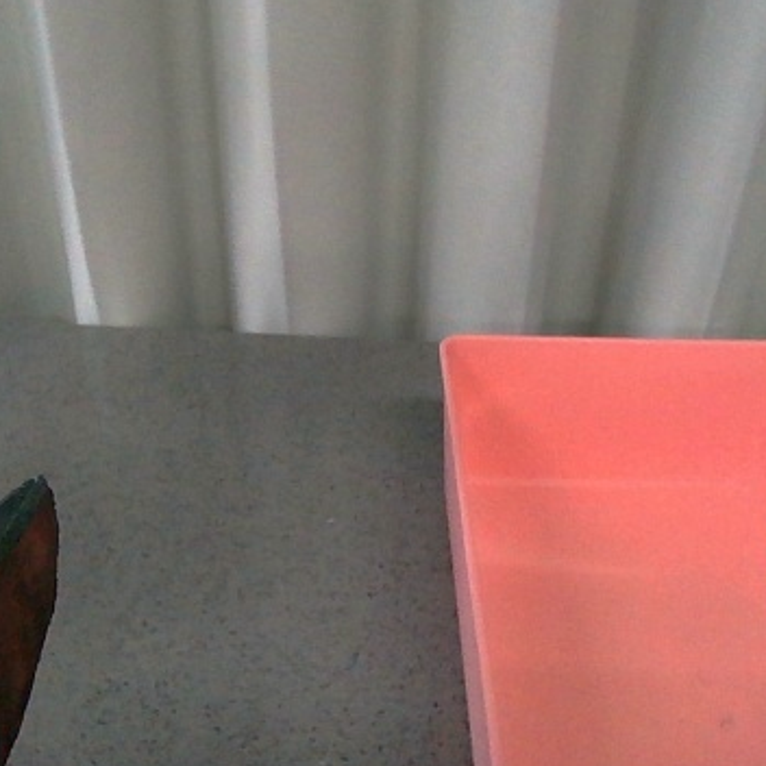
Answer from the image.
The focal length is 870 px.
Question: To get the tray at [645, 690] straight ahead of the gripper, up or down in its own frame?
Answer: In the gripper's own frame, pointing straight at the tray at [645, 690] requires the gripper to move down.

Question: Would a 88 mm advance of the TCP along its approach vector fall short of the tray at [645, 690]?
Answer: Yes

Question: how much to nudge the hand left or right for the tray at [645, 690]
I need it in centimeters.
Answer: Measured sideways from the fingers, the position of the tray at [645, 690] is 14.3 cm right.

